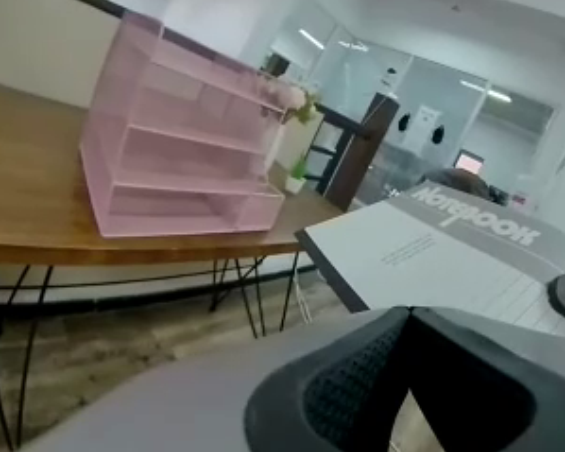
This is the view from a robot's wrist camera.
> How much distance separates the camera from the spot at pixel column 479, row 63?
248 cm
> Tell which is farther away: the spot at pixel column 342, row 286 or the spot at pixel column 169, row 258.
The spot at pixel column 169, row 258
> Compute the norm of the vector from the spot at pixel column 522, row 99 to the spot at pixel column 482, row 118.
58 cm
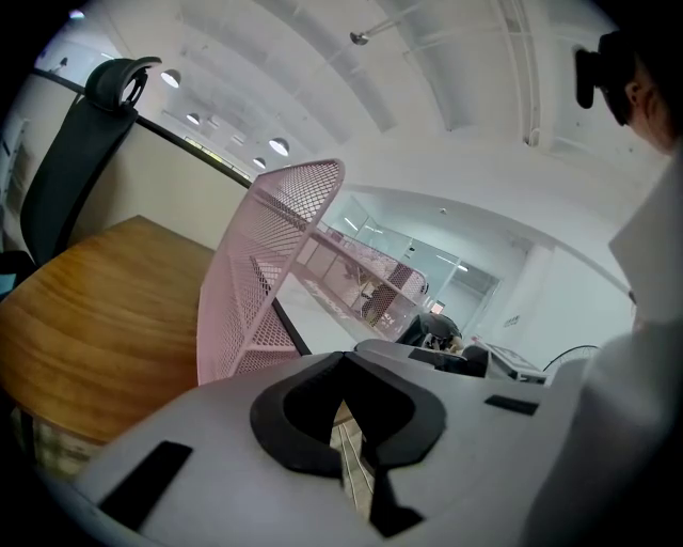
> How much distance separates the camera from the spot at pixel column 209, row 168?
39 cm
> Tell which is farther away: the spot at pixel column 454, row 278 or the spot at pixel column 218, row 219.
The spot at pixel column 454, row 278
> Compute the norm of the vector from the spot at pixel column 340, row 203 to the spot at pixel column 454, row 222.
253 cm
